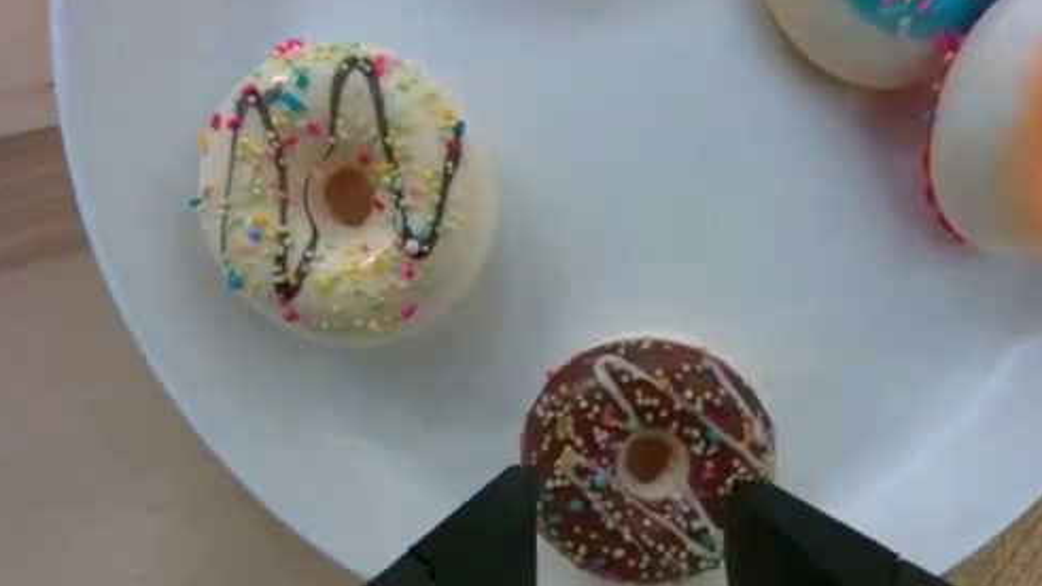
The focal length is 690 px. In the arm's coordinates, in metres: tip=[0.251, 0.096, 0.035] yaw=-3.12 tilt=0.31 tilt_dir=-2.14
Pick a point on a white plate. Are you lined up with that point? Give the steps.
White plate: at (714, 221)
Going straight down, the gripper lands at: (625, 485)
Offset right in the picture: about 0.022 m
Offset up in the picture: about 0.048 m
Picture right, in the arm's axes = (cos(yaw), sin(yaw)) = (cos(-3.12), sin(-3.12)) = (-1.000, -0.022)
Picture up, in the arm's axes = (-sin(yaw), cos(yaw)) = (0.022, -1.000)
Move = offset right * picture right + offset up * picture up = 0.022 * (-1.000, -0.022) + 0.048 * (0.022, -1.000) = (-0.021, -0.048) m
New position = tip + move = (0.251, 0.096) + (-0.021, -0.048) = (0.230, 0.048) m
Length of the move = sqrt((-0.021)^2 + (-0.048)^2) = 0.052 m
Lined up (within 0.02 m)? 0.052 >= 0.02, so no
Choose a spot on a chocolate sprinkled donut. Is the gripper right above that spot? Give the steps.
Chocolate sprinkled donut: at (648, 427)
Going straight down, the gripper lands at: (625, 485)
Offset right in the picture: about 0.003 m
Offset up in the picture: about 0.010 m
Picture right, in the arm's axes = (cos(yaw), sin(yaw)) = (cos(-3.12), sin(-3.12)) = (-1.000, -0.022)
Picture up, in the arm's axes = (-sin(yaw), cos(yaw)) = (0.022, -1.000)
Move = offset right * picture right + offset up * picture up = 0.003 * (-1.000, -0.022) + 0.010 * (0.022, -1.000) = (-0.003, -0.010) m
New position = tip + move = (0.251, 0.096) + (-0.003, -0.010) = (0.248, 0.086) m
Length of the move = sqrt((-0.003)^2 + (-0.010)^2) = 0.010 m
Lined up (within 0.02 m)? 0.010 < 0.02, so yes
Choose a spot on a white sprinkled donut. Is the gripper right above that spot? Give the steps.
White sprinkled donut: at (342, 202)
Going straight down, the gripper lands at: (625, 485)
Offset right in the picture: about -0.046 m
Offset up in the picture: about 0.047 m
Picture right, in the arm's axes = (cos(yaw), sin(yaw)) = (cos(-3.12), sin(-3.12)) = (-1.000, -0.022)
Picture up, in the arm's axes = (-sin(yaw), cos(yaw)) = (0.022, -1.000)
Move = offset right * picture right + offset up * picture up = -0.046 * (-1.000, -0.022) + 0.047 * (0.022, -1.000) = (0.047, -0.046) m
New position = tip + move = (0.251, 0.096) + (0.047, -0.046) = (0.298, 0.050) m
Length of the move = sqrt(0.047^2 + (-0.046)^2) = 0.066 m
Lined up (within 0.02 m)? 0.066 >= 0.02, so no
